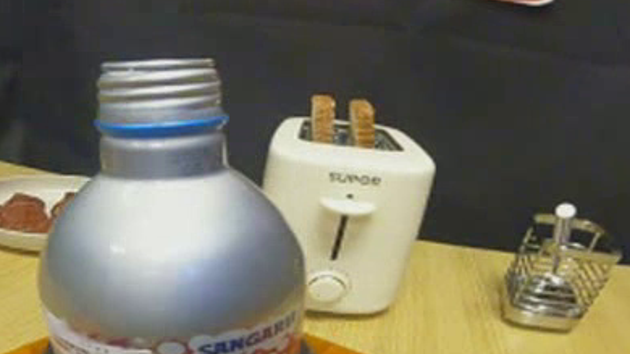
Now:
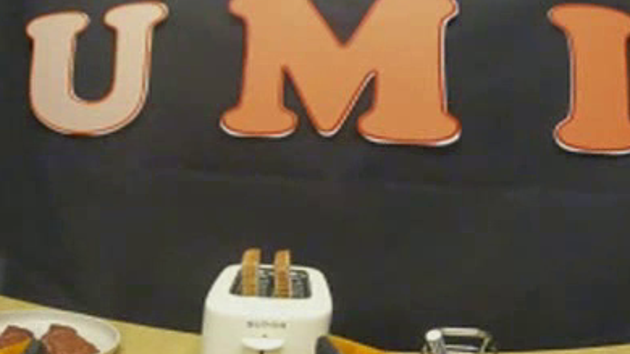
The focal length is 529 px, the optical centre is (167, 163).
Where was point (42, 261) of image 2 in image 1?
[67, 125]
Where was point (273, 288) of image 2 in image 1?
[353, 140]
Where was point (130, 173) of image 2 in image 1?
[172, 20]
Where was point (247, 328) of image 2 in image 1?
[330, 183]
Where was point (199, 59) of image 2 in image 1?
out of view
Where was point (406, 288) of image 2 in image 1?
[489, 171]
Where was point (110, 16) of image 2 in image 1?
out of view
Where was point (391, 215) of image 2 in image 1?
[477, 84]
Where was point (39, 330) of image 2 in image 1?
[51, 199]
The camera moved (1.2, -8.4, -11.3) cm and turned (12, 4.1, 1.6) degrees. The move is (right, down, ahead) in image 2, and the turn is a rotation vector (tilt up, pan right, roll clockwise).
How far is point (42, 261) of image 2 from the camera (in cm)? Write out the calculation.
In image 1: (67, 125)
Lens distortion: too large to triangulate
Estimated depth ≈ 96.4 cm
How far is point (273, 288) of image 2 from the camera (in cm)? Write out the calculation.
In image 1: (353, 140)
Lens distortion: too large to triangulate
Estimated depth ≈ 53.9 cm
